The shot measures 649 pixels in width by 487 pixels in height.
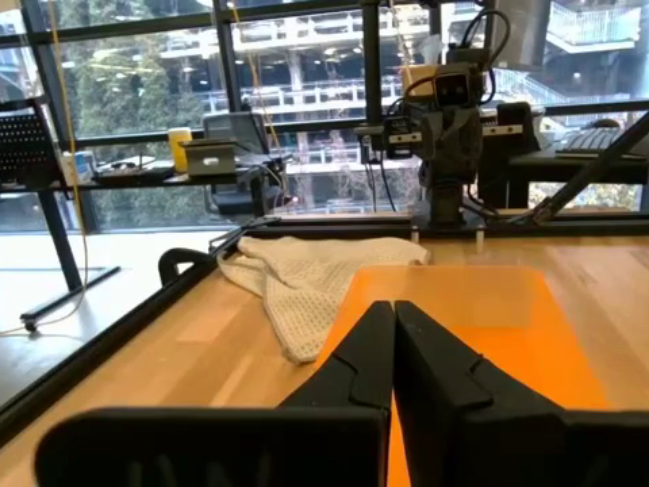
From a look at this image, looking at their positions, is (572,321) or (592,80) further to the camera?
(592,80)

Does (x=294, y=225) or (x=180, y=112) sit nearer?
(x=294, y=225)

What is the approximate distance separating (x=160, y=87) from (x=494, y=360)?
3.102 metres

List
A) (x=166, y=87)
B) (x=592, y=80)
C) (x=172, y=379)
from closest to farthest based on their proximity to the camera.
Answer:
(x=172, y=379), (x=592, y=80), (x=166, y=87)

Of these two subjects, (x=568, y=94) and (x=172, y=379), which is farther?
(x=568, y=94)

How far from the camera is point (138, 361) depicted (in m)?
0.451

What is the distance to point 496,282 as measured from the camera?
0.410 meters

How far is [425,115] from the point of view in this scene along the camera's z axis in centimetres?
57.0

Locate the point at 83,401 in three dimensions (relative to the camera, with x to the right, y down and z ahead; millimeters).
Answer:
(-214, 140, 400)

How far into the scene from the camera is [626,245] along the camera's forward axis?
1.937ft

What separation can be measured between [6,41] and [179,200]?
157.5cm

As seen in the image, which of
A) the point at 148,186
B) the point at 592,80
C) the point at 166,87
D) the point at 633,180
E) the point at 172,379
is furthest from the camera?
the point at 166,87

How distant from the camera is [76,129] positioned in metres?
3.174

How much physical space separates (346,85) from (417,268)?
8.490 ft

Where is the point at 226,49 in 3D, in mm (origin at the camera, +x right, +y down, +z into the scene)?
(-622, -1239, 2842)

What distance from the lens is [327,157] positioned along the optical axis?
294.6 cm

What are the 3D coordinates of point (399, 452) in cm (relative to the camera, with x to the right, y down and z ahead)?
(5.2, 14.4, 29.6)

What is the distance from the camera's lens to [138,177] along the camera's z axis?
1911 millimetres

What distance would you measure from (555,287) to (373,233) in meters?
0.310

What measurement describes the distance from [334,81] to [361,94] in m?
0.189

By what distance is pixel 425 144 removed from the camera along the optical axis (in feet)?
1.922

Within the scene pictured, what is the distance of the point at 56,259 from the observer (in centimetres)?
339.6

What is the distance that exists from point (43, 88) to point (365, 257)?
11.113 ft
